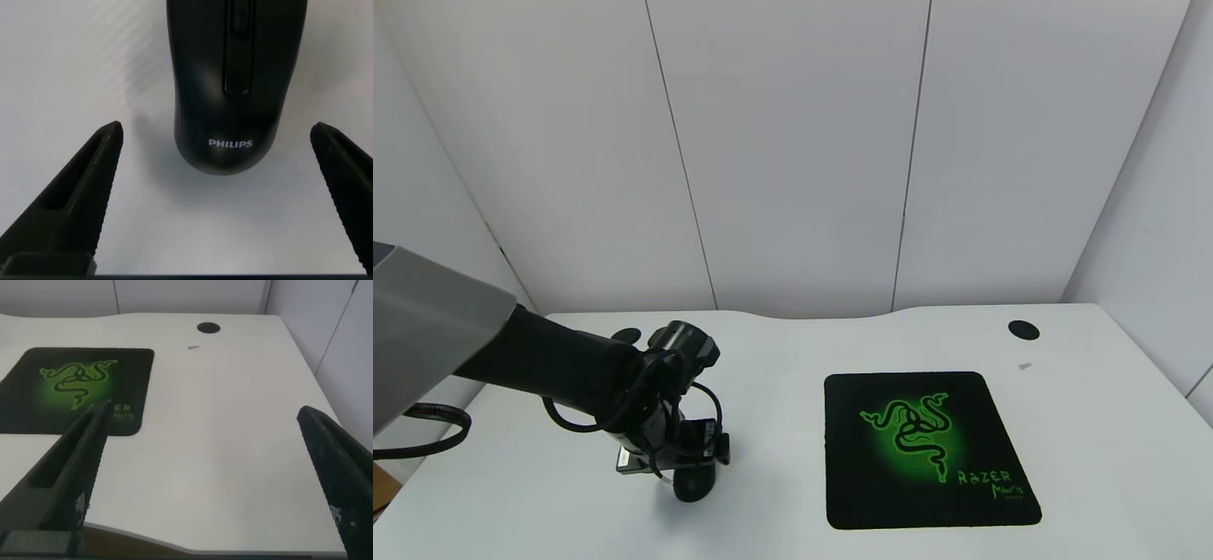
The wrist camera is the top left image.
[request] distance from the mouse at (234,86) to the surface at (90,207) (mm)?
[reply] 71 mm.
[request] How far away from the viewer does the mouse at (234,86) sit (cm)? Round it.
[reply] 10 cm.
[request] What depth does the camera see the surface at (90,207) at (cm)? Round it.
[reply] 9 cm.
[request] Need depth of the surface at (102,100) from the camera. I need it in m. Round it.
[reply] 0.15 m.
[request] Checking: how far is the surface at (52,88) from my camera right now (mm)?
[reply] 143 mm.
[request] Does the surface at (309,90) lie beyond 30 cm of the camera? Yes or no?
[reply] No.
